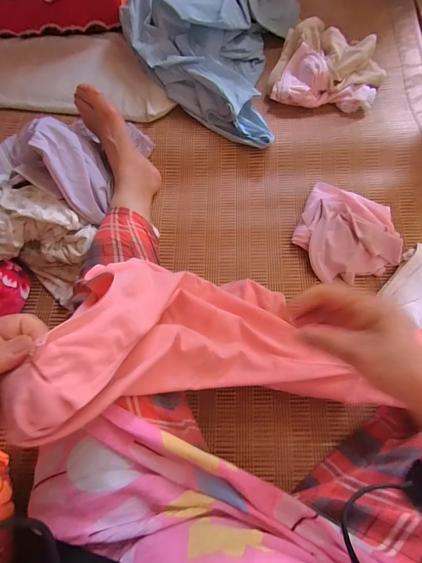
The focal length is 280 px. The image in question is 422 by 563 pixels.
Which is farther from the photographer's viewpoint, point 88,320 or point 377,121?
point 377,121

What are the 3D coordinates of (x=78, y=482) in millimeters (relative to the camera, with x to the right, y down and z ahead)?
(-132, 200, 284)

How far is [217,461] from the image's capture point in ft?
0.95

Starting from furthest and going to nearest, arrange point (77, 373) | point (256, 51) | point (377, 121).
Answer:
point (256, 51) → point (377, 121) → point (77, 373)

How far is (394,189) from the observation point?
21.01 inches

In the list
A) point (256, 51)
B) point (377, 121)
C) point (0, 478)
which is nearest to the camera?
point (0, 478)

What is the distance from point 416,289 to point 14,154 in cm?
72.6

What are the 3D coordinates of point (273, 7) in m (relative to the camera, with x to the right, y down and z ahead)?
(0.145, -0.636, 0.662)

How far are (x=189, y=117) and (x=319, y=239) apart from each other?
37.0 cm

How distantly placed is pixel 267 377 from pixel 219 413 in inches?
4.05

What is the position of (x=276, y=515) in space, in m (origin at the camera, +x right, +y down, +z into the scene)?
(0.062, 0.220, 0.269)

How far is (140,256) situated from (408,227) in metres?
0.48

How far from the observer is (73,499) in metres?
0.28

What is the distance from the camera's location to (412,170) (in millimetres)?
532

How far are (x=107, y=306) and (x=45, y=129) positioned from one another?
34.1cm

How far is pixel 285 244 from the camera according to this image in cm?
52.2

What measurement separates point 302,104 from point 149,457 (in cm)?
67.4

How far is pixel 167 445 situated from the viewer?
0.962ft

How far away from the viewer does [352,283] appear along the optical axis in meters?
0.49

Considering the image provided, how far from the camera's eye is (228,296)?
0.43 m

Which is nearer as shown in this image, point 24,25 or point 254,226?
point 254,226

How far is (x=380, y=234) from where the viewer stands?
0.47 m

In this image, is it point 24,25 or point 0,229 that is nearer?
point 0,229
